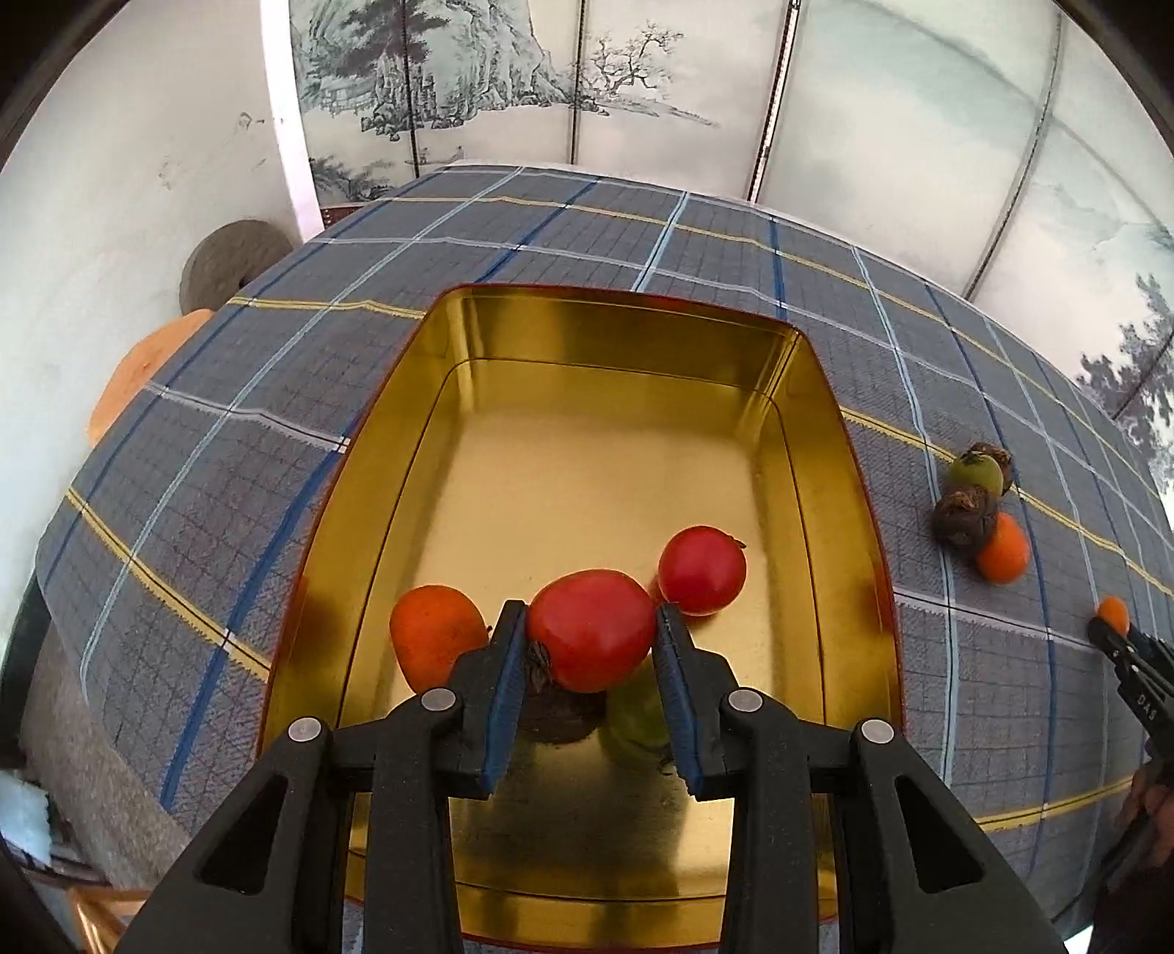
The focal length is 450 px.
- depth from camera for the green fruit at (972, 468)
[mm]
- 181 mm
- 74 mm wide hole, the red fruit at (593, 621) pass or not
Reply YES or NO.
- YES
